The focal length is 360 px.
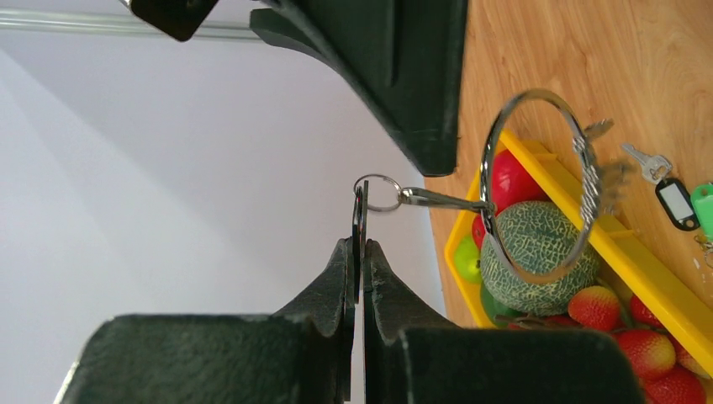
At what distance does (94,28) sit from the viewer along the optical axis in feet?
2.512

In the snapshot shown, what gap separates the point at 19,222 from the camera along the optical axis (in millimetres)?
655

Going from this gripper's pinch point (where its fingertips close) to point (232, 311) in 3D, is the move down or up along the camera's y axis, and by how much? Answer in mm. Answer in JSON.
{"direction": "down", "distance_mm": 185}

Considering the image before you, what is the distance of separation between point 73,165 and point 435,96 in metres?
0.825

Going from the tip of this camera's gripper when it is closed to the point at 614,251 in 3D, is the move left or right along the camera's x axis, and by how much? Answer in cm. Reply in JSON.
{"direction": "right", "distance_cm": 21.4}

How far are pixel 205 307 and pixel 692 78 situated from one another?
2.453 feet

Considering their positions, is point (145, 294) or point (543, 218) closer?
point (543, 218)

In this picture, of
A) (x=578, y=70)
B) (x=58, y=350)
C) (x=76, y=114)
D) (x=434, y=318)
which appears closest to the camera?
(x=434, y=318)

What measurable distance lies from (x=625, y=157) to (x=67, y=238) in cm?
86.9

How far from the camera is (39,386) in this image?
600 mm

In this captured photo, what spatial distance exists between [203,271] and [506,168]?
574 millimetres

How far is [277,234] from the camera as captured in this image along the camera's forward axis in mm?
745

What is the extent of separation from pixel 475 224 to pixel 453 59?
400mm

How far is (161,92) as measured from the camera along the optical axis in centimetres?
77.4

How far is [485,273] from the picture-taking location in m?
0.383

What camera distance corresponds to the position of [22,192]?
0.669 m

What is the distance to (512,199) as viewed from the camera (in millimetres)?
427

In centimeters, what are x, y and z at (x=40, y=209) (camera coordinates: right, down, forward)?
(-60.0, 0.7, 66.8)

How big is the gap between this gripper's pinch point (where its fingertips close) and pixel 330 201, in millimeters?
641

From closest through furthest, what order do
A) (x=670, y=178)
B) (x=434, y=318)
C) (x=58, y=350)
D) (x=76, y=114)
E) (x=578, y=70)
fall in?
(x=434, y=318) < (x=670, y=178) < (x=578, y=70) < (x=58, y=350) < (x=76, y=114)

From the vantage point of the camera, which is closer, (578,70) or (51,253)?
(578,70)

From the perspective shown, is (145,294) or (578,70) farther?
(145,294)

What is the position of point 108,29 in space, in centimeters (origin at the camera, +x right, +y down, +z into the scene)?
(-55.0, -37.8, 77.4)

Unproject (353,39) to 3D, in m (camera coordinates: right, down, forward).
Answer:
(-0.003, -0.056, 0.123)

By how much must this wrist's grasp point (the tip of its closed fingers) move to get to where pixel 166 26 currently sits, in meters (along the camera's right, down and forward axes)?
(-0.095, -0.105, 0.026)

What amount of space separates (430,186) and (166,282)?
56.0cm

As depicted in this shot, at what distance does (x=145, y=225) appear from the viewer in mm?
698
